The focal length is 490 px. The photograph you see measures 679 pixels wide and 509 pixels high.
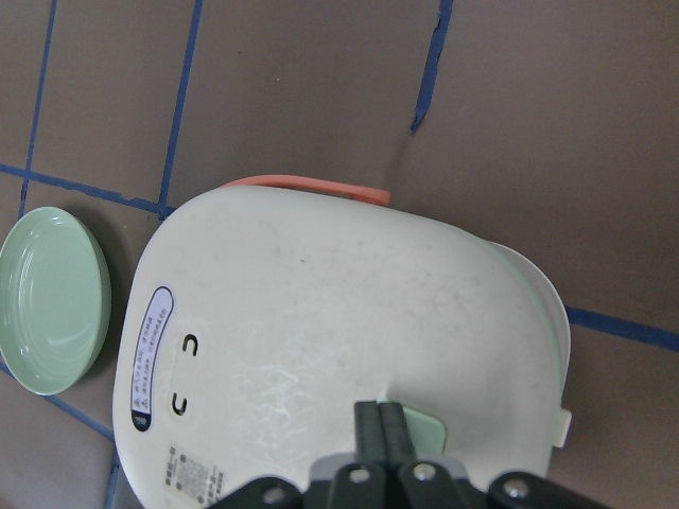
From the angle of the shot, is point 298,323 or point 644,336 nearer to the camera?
point 298,323

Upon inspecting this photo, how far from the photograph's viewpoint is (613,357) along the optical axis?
11.41 inches

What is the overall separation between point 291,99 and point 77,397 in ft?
1.29

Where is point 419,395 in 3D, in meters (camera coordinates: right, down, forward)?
(0.025, 0.045, 0.157)

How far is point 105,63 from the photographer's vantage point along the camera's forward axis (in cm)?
52.3

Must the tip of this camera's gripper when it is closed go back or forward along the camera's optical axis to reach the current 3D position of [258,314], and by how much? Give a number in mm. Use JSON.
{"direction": "forward", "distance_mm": 24}

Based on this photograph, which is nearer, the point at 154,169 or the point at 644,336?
the point at 644,336

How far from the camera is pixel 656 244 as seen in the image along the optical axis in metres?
0.28

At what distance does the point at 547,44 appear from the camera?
312 millimetres

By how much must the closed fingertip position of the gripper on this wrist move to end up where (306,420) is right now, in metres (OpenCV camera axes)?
(-0.024, 0.000, 0.013)

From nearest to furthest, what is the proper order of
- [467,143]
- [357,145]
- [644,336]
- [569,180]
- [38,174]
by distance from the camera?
[644,336], [569,180], [467,143], [357,145], [38,174]

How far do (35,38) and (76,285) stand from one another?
1.019 ft

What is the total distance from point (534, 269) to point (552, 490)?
0.17 metres

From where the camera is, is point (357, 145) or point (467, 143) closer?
point (467, 143)

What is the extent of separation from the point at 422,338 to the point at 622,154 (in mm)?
211

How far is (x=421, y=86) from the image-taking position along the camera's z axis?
1.154 feet

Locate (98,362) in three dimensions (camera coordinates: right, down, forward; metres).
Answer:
(-0.255, 0.113, 0.516)

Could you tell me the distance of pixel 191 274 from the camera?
202 millimetres

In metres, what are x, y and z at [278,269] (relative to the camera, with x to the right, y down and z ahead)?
(-0.023, 0.006, 0.183)

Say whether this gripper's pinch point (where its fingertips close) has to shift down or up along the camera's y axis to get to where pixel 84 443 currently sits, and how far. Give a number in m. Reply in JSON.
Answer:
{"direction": "down", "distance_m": 0.144}

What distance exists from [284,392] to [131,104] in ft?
1.41

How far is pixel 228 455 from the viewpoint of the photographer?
18.8 cm

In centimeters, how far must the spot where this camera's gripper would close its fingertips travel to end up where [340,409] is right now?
1.5

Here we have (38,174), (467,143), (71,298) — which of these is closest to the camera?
(467,143)

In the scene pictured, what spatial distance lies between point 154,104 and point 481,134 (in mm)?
325

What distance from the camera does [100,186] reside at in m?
0.52

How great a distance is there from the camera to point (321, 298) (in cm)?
17.4
